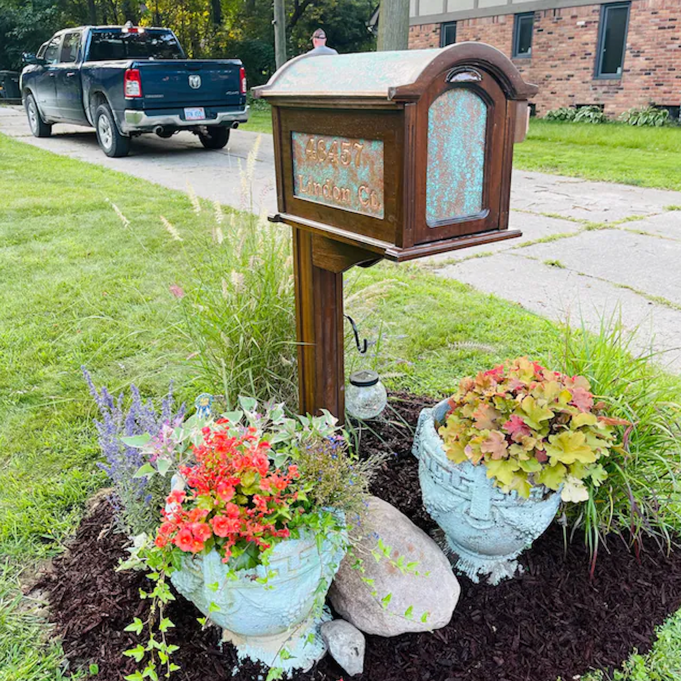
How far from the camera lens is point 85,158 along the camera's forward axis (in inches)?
390

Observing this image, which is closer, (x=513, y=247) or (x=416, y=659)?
(x=416, y=659)

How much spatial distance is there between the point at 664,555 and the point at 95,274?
13.3 feet

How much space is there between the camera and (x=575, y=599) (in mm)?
2100

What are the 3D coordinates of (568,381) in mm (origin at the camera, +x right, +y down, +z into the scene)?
(738, 131, 2172)

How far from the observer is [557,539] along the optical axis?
2.30 meters

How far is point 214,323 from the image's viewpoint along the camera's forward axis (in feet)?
7.94

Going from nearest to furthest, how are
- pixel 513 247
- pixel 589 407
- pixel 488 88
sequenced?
pixel 488 88, pixel 589 407, pixel 513 247

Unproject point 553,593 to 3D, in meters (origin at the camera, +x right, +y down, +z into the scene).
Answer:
(0.67, 0.80, 2.11)

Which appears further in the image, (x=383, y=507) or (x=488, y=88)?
(x=383, y=507)

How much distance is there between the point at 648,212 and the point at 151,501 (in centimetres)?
600

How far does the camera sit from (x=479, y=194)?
5.69 ft

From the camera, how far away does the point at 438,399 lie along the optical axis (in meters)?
3.15

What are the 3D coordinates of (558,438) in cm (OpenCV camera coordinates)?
(62, 28, 190)

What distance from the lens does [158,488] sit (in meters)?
2.03

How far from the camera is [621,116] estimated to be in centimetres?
1448

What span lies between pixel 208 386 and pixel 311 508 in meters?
0.95

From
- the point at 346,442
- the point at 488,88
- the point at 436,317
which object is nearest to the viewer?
the point at 488,88

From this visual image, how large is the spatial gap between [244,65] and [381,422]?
73.9 feet

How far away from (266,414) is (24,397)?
1572 mm

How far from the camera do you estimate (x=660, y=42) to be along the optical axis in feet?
44.3

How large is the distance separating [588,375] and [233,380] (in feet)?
4.11

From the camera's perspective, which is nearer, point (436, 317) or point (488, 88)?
point (488, 88)
